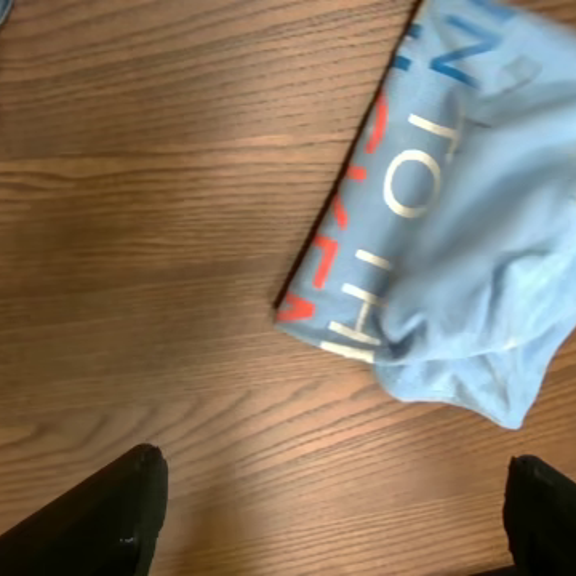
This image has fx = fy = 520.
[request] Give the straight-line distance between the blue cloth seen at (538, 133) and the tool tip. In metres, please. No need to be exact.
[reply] About 0.28 m.
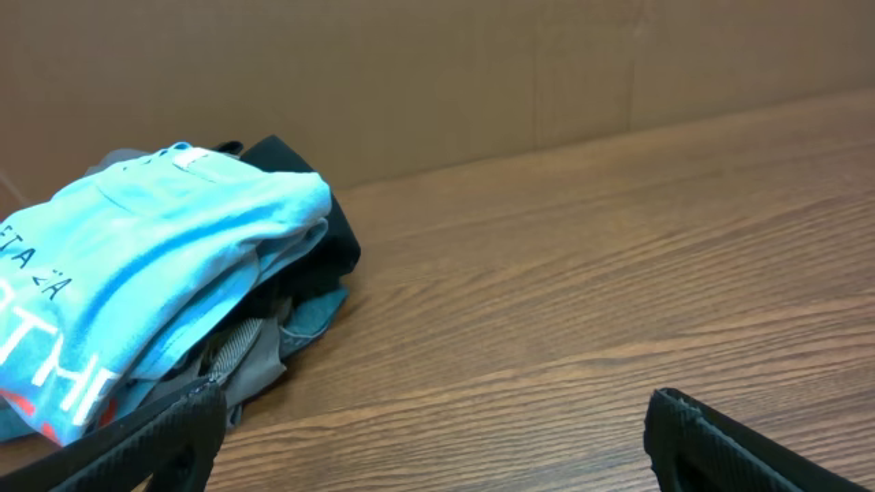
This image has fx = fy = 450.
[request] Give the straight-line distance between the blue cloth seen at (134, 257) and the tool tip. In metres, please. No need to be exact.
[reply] About 0.23 m.
